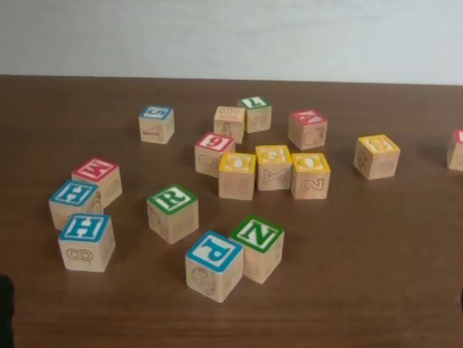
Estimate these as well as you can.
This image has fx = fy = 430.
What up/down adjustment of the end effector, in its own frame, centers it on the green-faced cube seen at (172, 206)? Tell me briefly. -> Move the gripper 123 mm down.
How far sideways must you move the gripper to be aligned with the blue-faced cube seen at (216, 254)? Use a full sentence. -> The left-right offset of the blue-faced cube seen at (216, 254) with respect to the end effector is 5 mm left.
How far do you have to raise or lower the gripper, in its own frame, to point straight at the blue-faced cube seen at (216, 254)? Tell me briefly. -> Move 128 mm down.
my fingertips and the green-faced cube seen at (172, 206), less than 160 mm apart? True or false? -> false
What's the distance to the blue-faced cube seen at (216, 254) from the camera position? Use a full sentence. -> Judging by eye, the blue-faced cube seen at (216, 254) is 292 mm from the camera.
